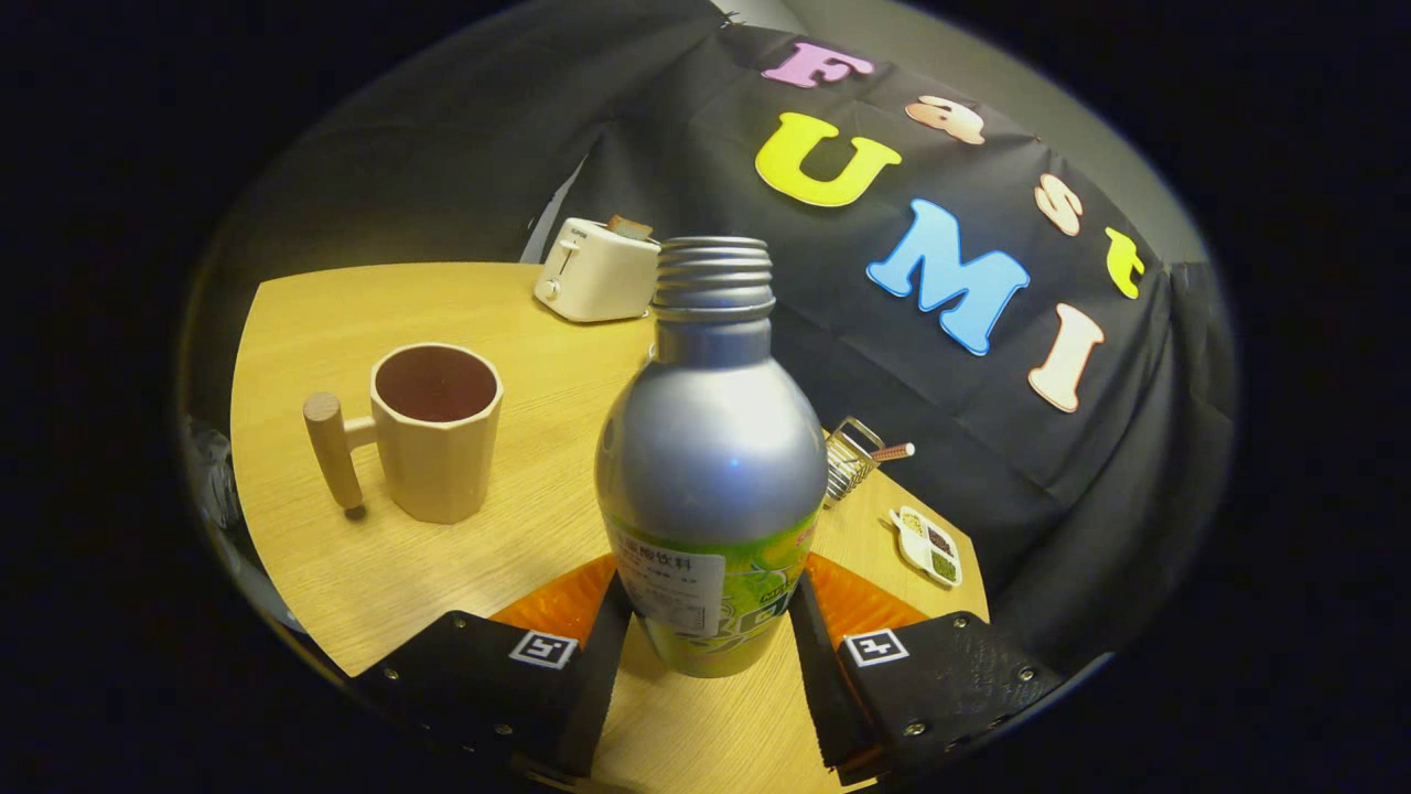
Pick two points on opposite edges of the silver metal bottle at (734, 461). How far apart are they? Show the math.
Real span ≈ 5.8 cm
Opposite edges: (605, 422), (826, 489)
Span in the image = √((826 − 605)² + (489 − 422)²) = 231 px
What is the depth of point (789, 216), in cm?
66.9
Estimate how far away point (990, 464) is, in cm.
59.2
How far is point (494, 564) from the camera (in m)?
0.192
